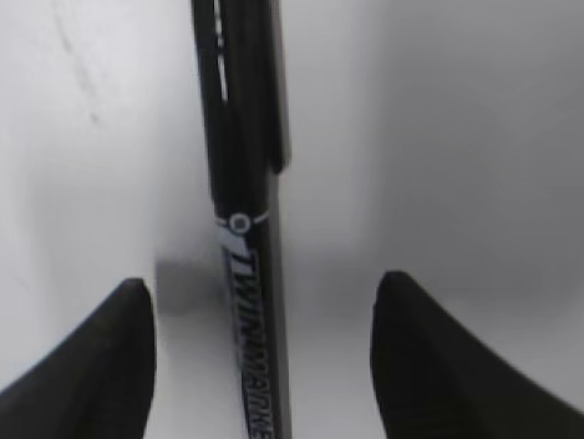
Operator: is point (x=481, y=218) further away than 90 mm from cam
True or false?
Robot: true
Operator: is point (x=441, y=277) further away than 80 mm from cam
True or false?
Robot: true
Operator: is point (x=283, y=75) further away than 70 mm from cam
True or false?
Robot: true
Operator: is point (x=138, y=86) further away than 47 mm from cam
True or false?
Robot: true
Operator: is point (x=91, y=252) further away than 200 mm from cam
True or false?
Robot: false
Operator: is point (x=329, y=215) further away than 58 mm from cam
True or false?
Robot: true
